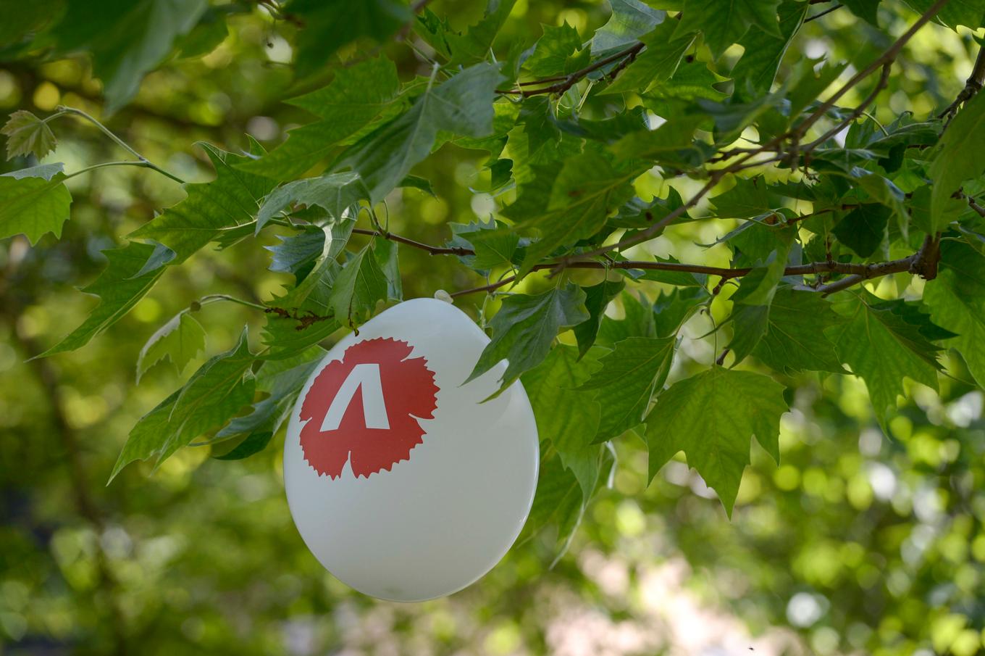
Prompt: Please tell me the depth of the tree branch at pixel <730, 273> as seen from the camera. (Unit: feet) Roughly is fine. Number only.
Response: 4

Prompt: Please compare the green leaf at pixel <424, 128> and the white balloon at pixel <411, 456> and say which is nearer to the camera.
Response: green leaf

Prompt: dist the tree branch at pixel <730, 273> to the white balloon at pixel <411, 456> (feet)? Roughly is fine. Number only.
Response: 1

